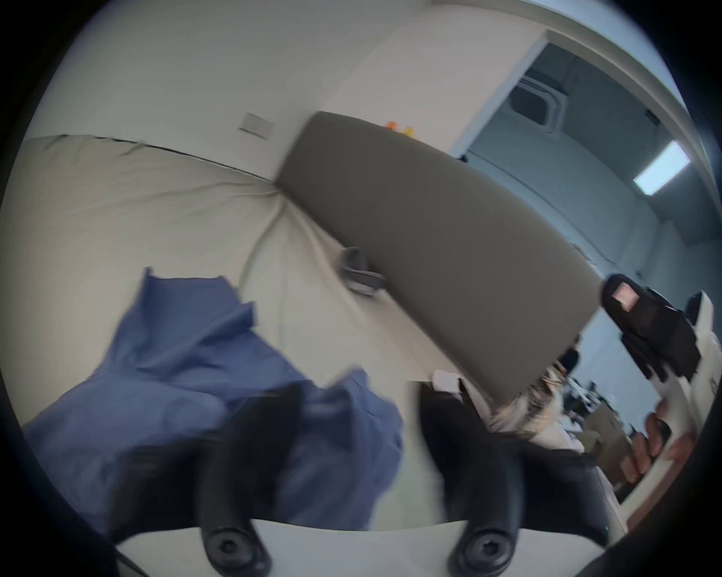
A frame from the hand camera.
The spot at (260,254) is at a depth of 43 cm.
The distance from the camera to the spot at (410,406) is 33 cm.
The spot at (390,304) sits 63 cm from the camera.
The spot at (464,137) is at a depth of 58 cm.
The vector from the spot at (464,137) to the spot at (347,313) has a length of 73 cm.
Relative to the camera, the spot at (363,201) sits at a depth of 73 cm.
